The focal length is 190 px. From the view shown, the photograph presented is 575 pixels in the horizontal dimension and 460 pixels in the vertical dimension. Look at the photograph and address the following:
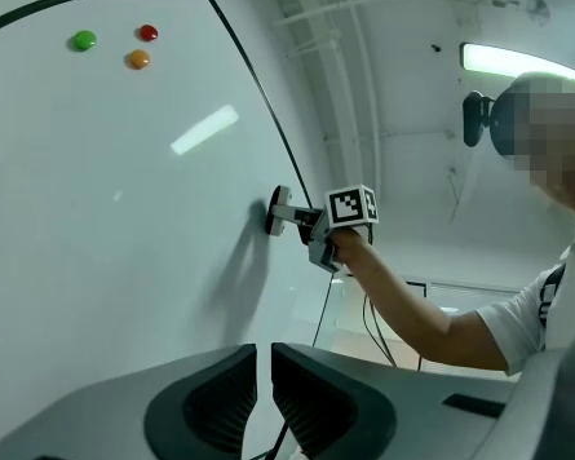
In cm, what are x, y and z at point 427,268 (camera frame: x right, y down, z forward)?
(171.2, 42.2, 213.6)

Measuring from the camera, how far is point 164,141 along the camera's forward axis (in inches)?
9.25

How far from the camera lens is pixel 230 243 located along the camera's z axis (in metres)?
0.357

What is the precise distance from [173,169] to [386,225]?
9.213 ft

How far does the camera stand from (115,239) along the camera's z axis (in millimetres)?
176

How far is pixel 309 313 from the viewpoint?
0.757m

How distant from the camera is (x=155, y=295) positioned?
21.8cm

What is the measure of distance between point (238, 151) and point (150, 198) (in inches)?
8.37

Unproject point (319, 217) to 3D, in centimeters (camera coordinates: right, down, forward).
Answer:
(5.8, -2.3, 35.4)

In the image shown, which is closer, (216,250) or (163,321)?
(163,321)

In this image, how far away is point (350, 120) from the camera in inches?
70.32

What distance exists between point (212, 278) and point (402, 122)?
8.100 ft

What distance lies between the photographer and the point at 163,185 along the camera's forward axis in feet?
0.773

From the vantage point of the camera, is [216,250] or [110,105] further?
[216,250]

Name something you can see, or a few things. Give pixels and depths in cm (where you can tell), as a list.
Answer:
- whiteboard (36, 221)
- eraser (282, 195): 41.3 cm

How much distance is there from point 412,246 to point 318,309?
2084mm

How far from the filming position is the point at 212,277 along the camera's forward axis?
31.3 centimetres

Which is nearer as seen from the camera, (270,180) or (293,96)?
(270,180)
